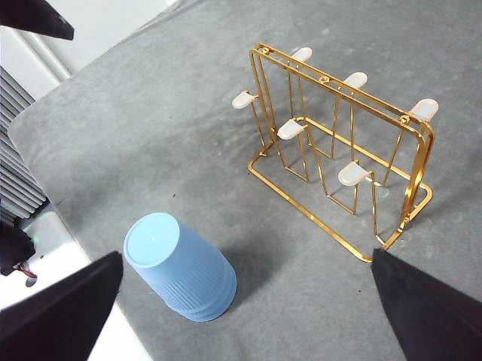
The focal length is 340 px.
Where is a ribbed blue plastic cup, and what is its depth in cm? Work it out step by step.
Position in the image: (181, 266)
Edges: (156, 291), (205, 241)
Span in the image = sqrt((205 - 156)**2 + (291 - 241)**2) = 70 px
Physical span ~ 6.9 cm
Depth = focal length * physical span / span in the image = 340 * 6.9 / 70 = 33.5 cm
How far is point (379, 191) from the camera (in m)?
0.447
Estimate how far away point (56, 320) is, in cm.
8.7
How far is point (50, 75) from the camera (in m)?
1.376
